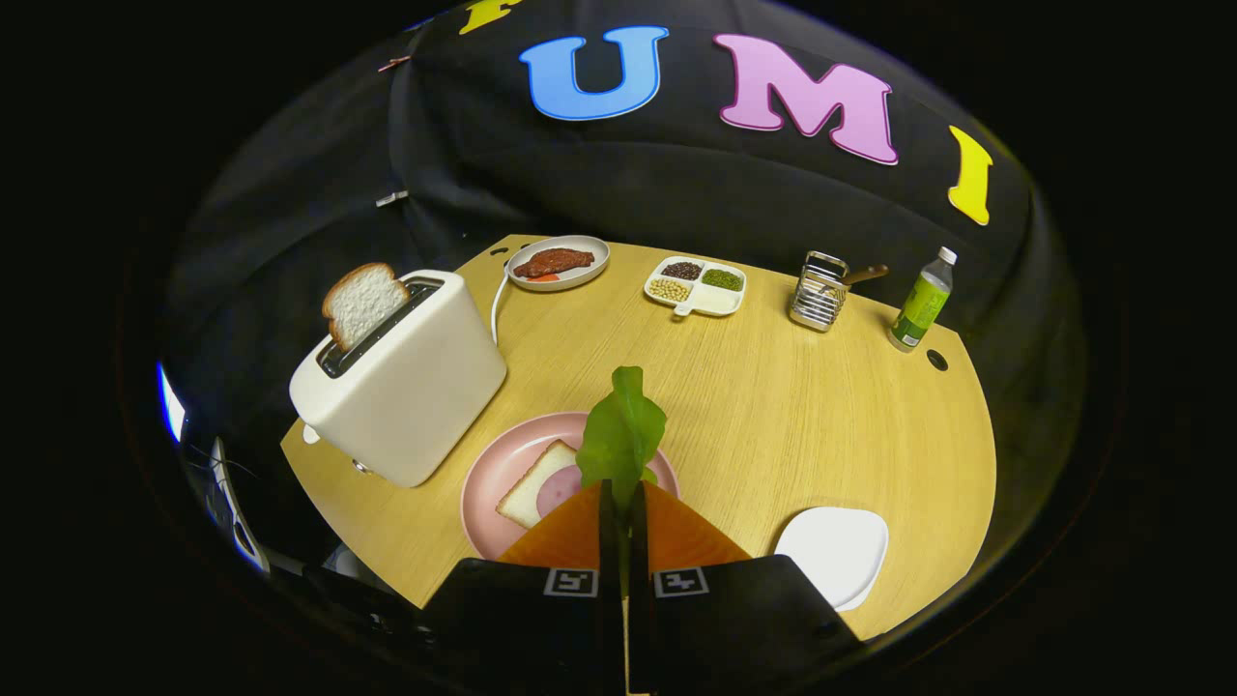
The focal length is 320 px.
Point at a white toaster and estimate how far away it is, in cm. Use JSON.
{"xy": [392, 394], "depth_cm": 21.4}
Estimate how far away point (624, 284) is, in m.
0.529
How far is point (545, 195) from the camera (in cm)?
63.4
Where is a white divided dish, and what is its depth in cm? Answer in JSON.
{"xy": [710, 301], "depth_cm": 46.3}
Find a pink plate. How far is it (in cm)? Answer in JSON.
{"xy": [491, 533], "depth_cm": 22.2}
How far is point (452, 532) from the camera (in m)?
0.227
